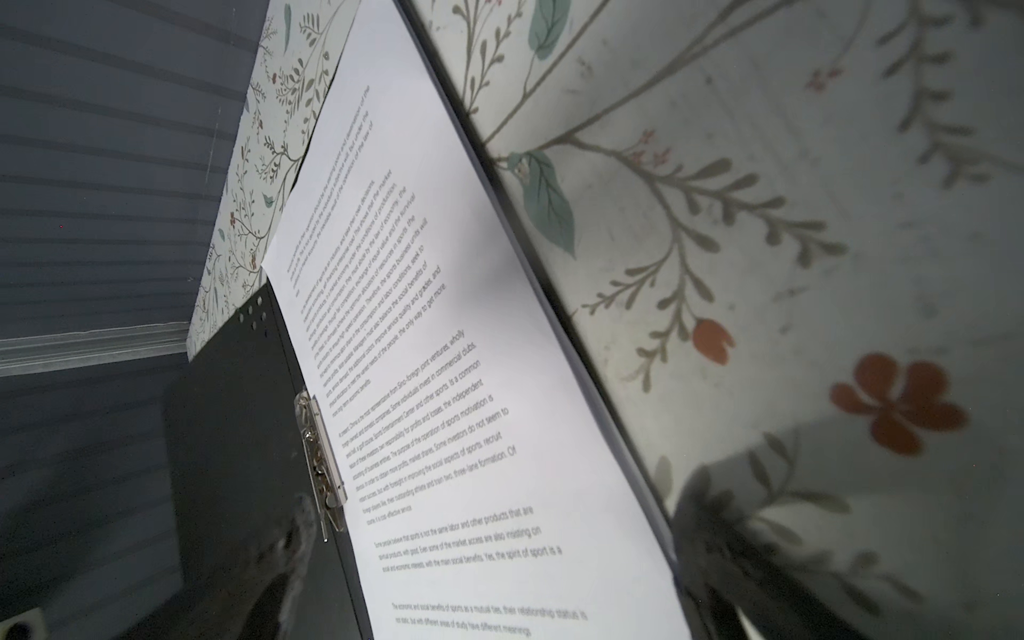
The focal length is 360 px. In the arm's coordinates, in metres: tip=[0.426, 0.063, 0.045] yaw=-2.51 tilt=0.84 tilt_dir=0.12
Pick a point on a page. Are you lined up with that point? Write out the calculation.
Page: pixel (503, 538)
Where the gripper would land if it went straight down: (561, 468)
Gap right in the picture ≈ -0.025 m
Gap up in the picture ≈ -0.036 m
Picture right, in the arm's axes = (cos(yaw), sin(yaw)) = (cos(-2.51), sin(-2.51)) = (-0.807, -0.590)
Picture up, in the arm's axes = (-sin(yaw), cos(yaw)) = (0.590, -0.807)
Move = gap right × picture right + gap up × picture up = -0.025 × (-0.807, -0.590) + (-0.036) × (0.590, -0.807) = (-0.001, 0.044) m
Target = tip + move = (0.426, 0.063) + (-0.001, 0.044) = (0.425, 0.107) m
Length of the move = √((-0.001)² + 0.044²) = 0.044 m
Lined up (within 0.02 m)? 0.044 ≥ 0.02, so no
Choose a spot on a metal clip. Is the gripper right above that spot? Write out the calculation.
Metal clip: pixel (328, 487)
Where the gripper would land if it went straight down: (561, 468)
Gap right in the picture ≈ -0.178 m
Gap up in the picture ≈ -0.074 m
Picture right, in the arm's axes = (cos(yaw), sin(yaw)) = (cos(-2.51), sin(-2.51)) = (-0.807, -0.590)
Picture up, in the arm's axes = (-sin(yaw), cos(yaw)) = (0.590, -0.807)
Move = gap right × picture right + gap up × picture up = -0.178 × (-0.807, -0.590) + (-0.074) × (0.590, -0.807) = (0.100, 0.165) m
Target = tip + move = (0.426, 0.063) + (0.100, 0.165) = (0.526, 0.228) m
Length of the move = √(0.100² + 0.165²) = 0.193 m
Lined up (within 0.02 m)? 0.193 ≥ 0.02, so no
